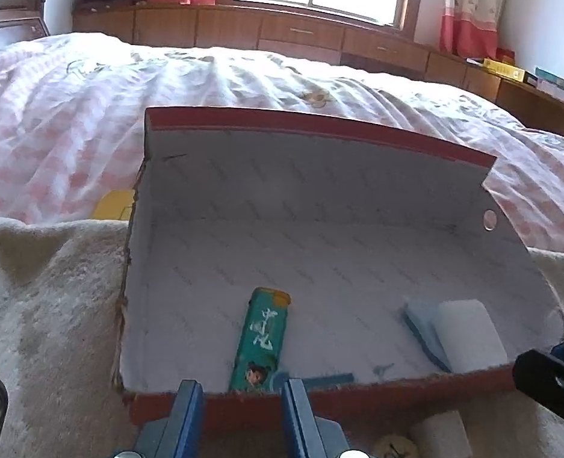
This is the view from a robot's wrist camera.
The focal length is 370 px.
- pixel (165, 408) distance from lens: 13.2 cm
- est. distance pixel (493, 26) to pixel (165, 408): 318.9 cm
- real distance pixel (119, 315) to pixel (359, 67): 245.7 cm
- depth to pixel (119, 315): 14.6 cm
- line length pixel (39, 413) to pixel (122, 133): 32.2 cm
